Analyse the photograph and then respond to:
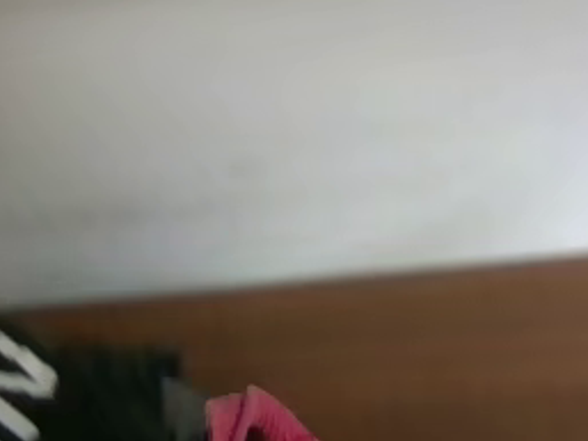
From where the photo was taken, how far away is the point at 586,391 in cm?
69.5

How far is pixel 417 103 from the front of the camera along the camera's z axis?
634 millimetres

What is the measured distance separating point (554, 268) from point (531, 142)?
0.17m

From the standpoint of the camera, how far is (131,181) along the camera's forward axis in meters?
0.68

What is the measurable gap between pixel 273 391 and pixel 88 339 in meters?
0.20

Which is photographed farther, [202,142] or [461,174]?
[461,174]

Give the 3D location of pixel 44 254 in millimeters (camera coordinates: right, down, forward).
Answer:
(-255, 35, 739)

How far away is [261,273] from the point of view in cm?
78.7

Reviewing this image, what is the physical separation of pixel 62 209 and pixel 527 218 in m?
0.45

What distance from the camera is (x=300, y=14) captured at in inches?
22.09

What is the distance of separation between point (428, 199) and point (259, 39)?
245mm

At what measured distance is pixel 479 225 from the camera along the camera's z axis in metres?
0.76

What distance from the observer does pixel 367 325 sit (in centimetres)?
75.5

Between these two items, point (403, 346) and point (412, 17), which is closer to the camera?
point (412, 17)

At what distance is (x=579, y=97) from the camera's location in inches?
25.30

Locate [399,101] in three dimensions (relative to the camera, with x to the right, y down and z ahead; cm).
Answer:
(8.6, -10.0, 63.0)

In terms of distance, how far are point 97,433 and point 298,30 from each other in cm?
34.7

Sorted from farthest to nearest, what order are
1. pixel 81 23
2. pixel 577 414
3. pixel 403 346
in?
pixel 403 346 > pixel 577 414 > pixel 81 23

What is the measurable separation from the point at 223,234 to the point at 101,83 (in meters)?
0.21

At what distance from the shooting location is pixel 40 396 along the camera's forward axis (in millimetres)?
596

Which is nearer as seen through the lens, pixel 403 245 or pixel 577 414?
pixel 577 414

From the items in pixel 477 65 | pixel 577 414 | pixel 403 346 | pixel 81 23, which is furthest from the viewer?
pixel 403 346

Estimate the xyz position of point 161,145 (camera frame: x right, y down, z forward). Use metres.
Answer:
(-0.118, -0.067, 0.645)
